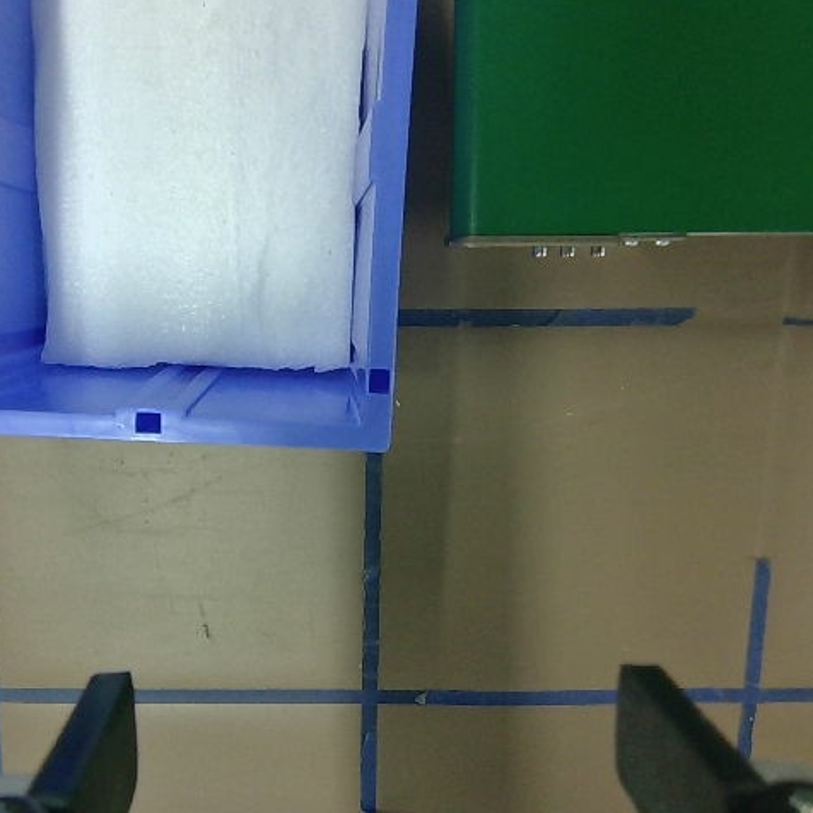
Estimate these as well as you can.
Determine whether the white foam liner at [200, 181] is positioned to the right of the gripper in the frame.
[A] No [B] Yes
[A] No
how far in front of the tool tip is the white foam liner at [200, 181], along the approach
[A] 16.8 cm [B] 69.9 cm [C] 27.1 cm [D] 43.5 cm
[C] 27.1 cm
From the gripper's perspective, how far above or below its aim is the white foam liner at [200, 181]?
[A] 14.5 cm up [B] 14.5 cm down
[A] 14.5 cm up
